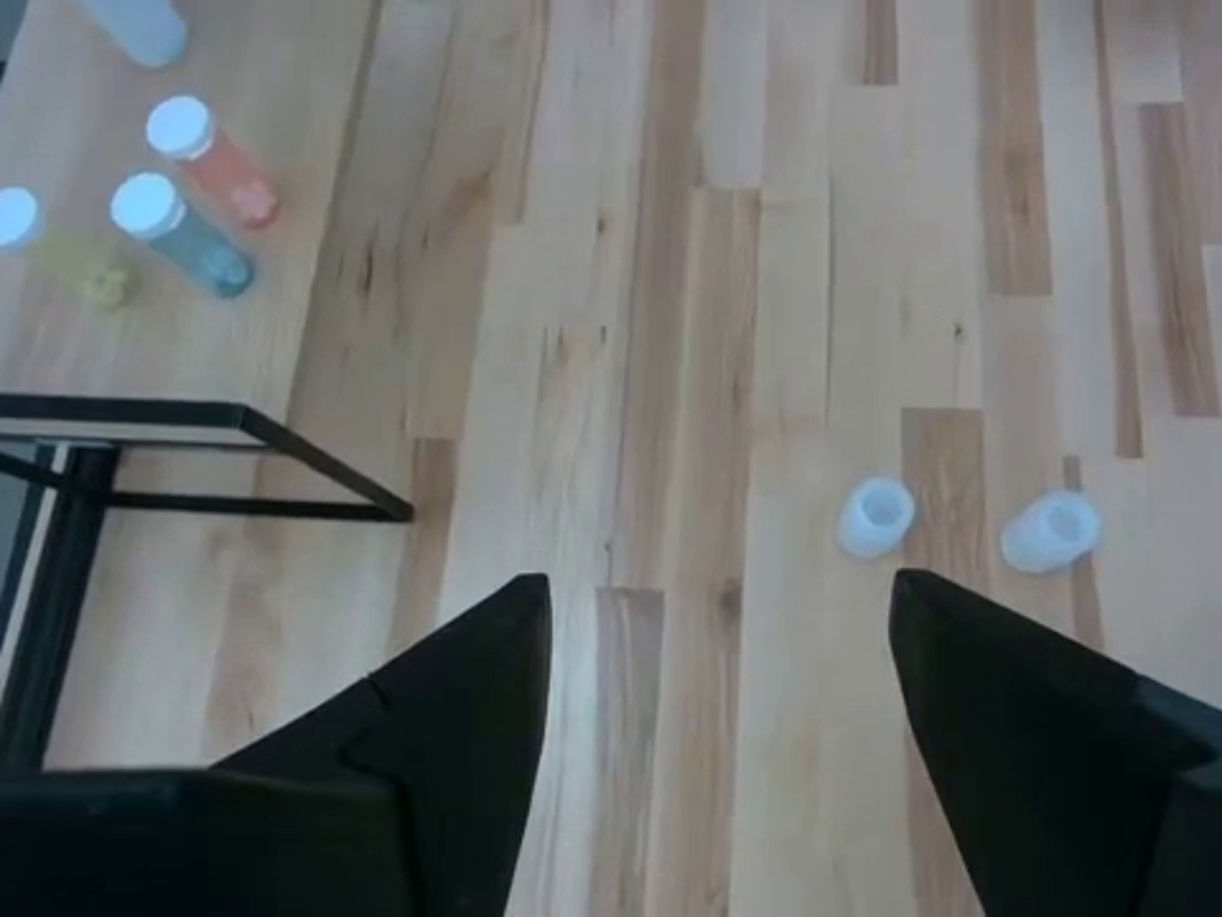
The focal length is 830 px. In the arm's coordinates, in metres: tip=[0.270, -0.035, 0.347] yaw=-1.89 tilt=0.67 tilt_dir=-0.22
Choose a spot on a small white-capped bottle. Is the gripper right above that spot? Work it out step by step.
Small white-capped bottle: pixel (11, 227)
Going straight down, the gripper lands at: (720, 710)
Error right in the image ≈ -0.279 m
Error up in the image ≈ 0.181 m
Image right, in the arm's axes = (cos(yaw), sin(yaw)) = (cos(-1.89), sin(-1.89)) = (-0.314, -0.949)
Image up, in the arm's axes = (-sin(yaw), cos(yaw)) = (0.949, -0.314)
Move = error right × image right + error up × image up = -0.279 × (-0.314, -0.949) + 0.181 × (0.949, -0.314) = (0.259, 0.208) m
Goal = tip + move = (0.270, -0.035) + (0.259, 0.208) = (0.529, 0.173) m
Length of the move = √(0.259² + 0.208²) = 0.332 m
Lined up (within 0.02 m)? 0.332 ≥ 0.02, so no
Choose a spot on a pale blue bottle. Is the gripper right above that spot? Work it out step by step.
Pale blue bottle: pixel (154, 212)
Going straight down, the gripper lands at: (720, 710)
Error right in the image ≈ -0.219 m
Error up in the image ≈ 0.184 m
Image right, in the arm's axes = (cos(yaw), sin(yaw)) = (cos(-1.89), sin(-1.89)) = (-0.314, -0.949)
Image up, in the arm's axes = (-sin(yaw), cos(yaw)) = (0.949, -0.314)
Move = error right × image right + error up × image up = -0.219 × (-0.314, -0.949) + 0.184 × (0.949, -0.314) = (0.243, 0.150) m
Goal = tip + move = (0.270, -0.035) + (0.243, 0.150) = (0.513, 0.115) m
Length of the move = √(0.243² + 0.150²) = 0.286 m
Lined up (within 0.02 m)? 0.286 ≥ 0.02, so no
